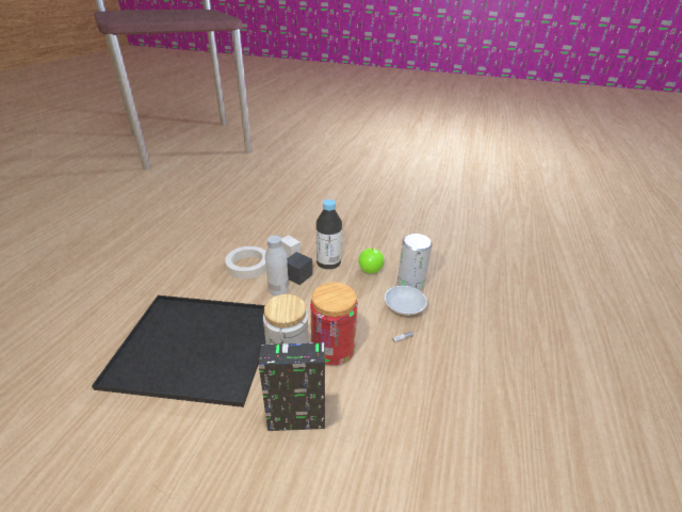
Please report the distance between the lens and point (262,208). I need it in cm. Round it. Approximately 125 cm
Judging from the image, how far is the bowl at (405,300) from the bottle at (276,267) (cm)? Round it. Approximately 30 cm
Who is nearer to the camera, the tray at (189,352) or the cube at (298,268)? The tray
which one is more distant the bottle at (276,267) or point (149,365) The bottle at (276,267)
